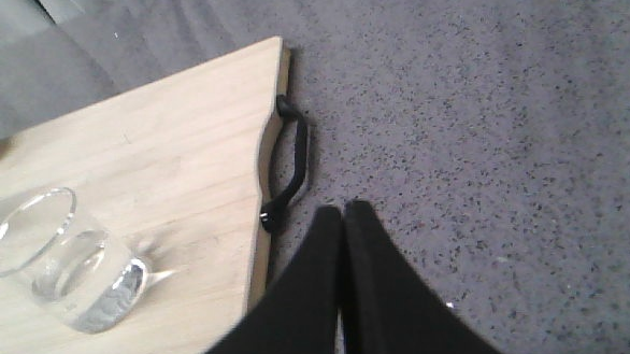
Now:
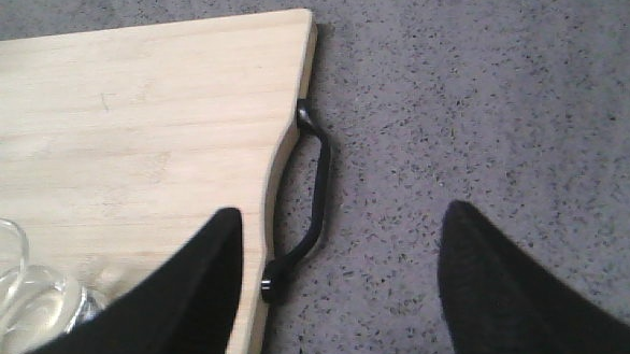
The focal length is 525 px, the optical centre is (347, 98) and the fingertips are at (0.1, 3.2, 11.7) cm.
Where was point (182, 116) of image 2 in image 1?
[188, 131]
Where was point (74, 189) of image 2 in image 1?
[111, 198]
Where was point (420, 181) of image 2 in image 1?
[379, 126]
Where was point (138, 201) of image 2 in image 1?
[161, 192]
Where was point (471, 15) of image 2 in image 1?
[408, 9]
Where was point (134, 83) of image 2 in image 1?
[149, 120]
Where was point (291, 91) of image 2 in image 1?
[271, 91]
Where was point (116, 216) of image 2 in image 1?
[145, 206]
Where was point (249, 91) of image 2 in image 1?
[238, 100]
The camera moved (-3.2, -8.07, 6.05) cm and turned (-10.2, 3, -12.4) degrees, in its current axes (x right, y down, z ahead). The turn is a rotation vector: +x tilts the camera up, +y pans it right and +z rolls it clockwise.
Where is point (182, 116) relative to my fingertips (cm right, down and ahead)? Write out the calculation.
Same point in image 1: (188, 131)
Lens distortion: small
Without the rotation = (188, 131) rotated by (10.2, -3, 12.4) degrees = (163, -1)
Parallax in y = -1 − 116 = -117 px
Pixels from centre = -1 − 98 = -99 px
Depth = (focal length × move down − pixels from centre × move ahead) / parallax = (525 × (-8.07) − (-99) × 6.05) / (-117) = (-4236.75 − (-598.95)) / (-117) = -3637.8 / (-117) = 31.1 cm
Right of the camera = (x − centre x) × depth / focal length = (182 − 347) × 31.1 / 525 = -9.8 cm
Down from the camera = (y − centre y) × depth / focal length = (116 − 98) × 31.1 / 525 = 1.1 cm
From the fingertips = (right, down, depth) − fingertips = (-9.8, 1.1, 31.1) − (0.1, 3.2, 11.7) = (-9.9, -2.1, 19.4) cm
Is that point where the fingertips would close? no
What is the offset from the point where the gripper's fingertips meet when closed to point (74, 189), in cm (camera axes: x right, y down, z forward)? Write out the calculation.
Same point in image 1: (111, 198)
Lens distortion: small
Without the rotation = (111, 198) rotated by (10.2, -3, 12.4) degrees = (73, 49)
Parallax in y = 49 − 189 = -140 px
Pixels from centre = 49 − 98 = -49 px
Depth = (focal length × move down − pixels from centre × move ahead) / parallax = (525 × (-8.07) − (-49) × 6.05) / (-140) = (-4236.75 − (-296.45)) / (-140) = -3940.3 / (-140) = 28.1 cm
Right of the camera = (x − centre x) × depth / focal length = (74 − 347) × 28.1 / 525 = -14.6 cm
Down from the camera = (y − centre y) × depth / focal length = (189 − 98) × 28.1 / 525 = 4.9 cm
From the fingertips = (right, down, depth) − fingertips = (-14.6, 4.9, 28.1) − (0.1, 3.2, 11.7) = (-14.7, 1.7, 16.4) cm
Is that point where the fingertips would close? no
